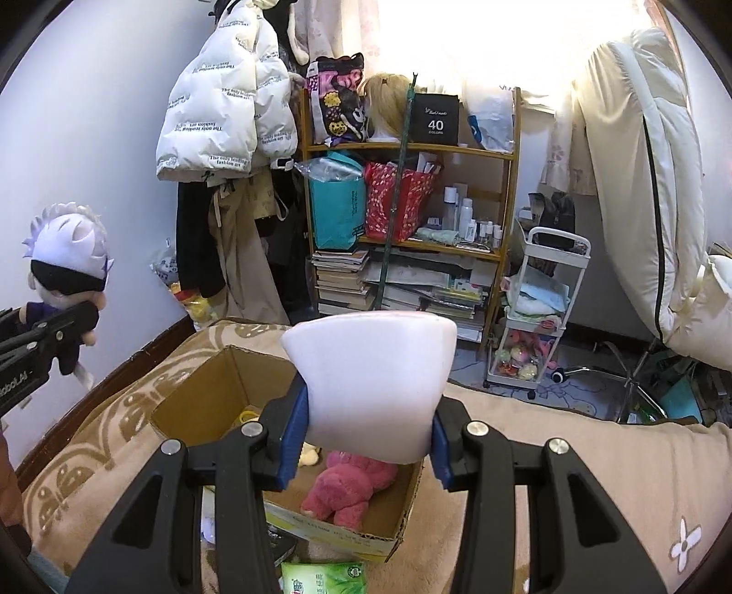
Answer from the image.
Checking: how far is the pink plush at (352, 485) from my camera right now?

Around 8.8 inches

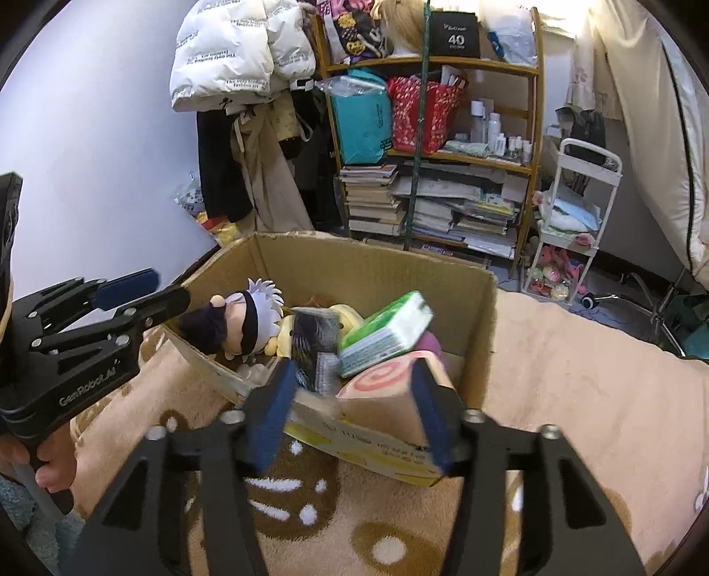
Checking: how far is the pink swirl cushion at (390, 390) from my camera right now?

Around 5.2 inches

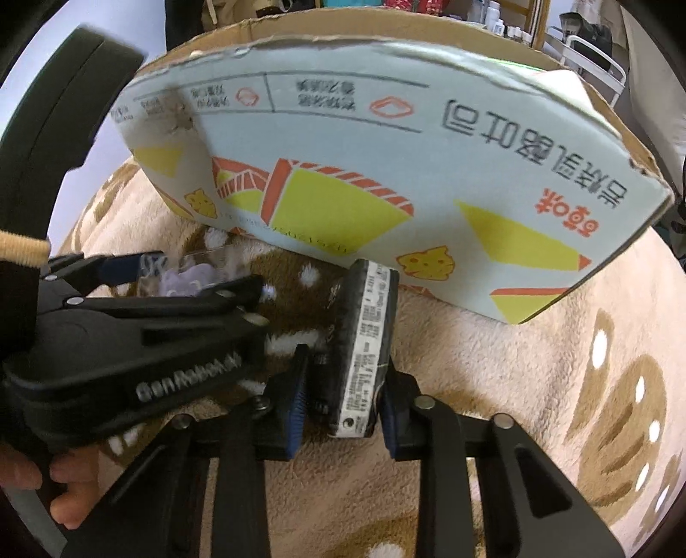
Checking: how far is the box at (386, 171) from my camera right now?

Around 2.8 inches

